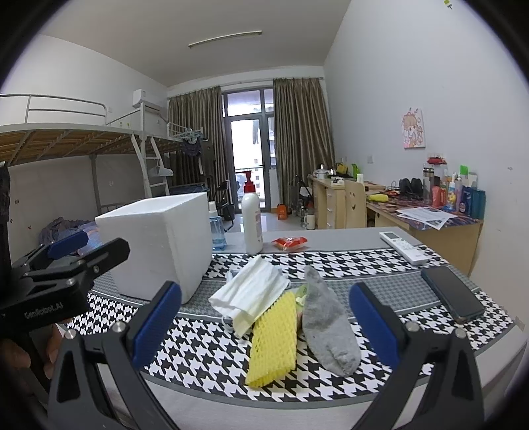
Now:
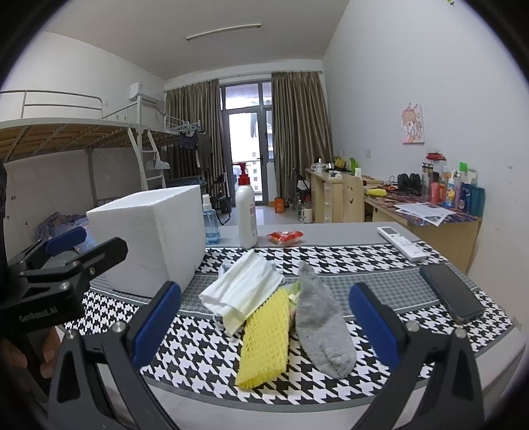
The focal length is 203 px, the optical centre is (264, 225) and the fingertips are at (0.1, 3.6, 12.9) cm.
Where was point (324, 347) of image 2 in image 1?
[330, 347]
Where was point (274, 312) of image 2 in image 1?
[282, 314]
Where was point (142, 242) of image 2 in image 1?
[152, 248]
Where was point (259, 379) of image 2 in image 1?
[269, 377]
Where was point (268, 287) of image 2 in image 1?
[275, 291]
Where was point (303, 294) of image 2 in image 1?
[309, 297]
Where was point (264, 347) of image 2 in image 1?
[273, 347]
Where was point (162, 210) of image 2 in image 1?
[171, 217]
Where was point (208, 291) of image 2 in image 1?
[218, 295]
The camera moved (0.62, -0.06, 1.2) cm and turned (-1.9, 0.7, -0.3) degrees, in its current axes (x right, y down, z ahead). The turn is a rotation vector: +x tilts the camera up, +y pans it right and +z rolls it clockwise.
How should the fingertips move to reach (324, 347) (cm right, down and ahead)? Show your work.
Same point in image 1: (330, 347)
Lens distortion: too large to triangulate
Depth by eye ≈ 18.1 cm
Right of the camera ≈ 6.4 cm
Down from the camera ≈ 13.0 cm
From the fingertips = (right, down, depth) − fingertips = (6.4, 13.0, 18.1) − (0.1, 3.6, 12.9) = (6.3, 9.4, 5.2) cm
Is that point where the fingertips would close? no
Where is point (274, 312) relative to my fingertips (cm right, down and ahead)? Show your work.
Same point in image 1: (282, 314)
Lens distortion: small
Corrected for the turn = (282, 314) rotated by (1.9, -0.7, 0.3) degrees = (279, 306)
Shift in y = 306 − 312 = -6 px, too small to triangulate
Depth by eye ≈ 20.9 cm
Right of the camera ≈ 1.0 cm
Down from the camera ≈ 9.5 cm
From the fingertips = (right, down, depth) − fingertips = (1.0, 9.5, 20.9) − (0.1, 3.6, 12.9) = (0.9, 5.9, 8.0) cm
Is that point where the fingertips would close? no
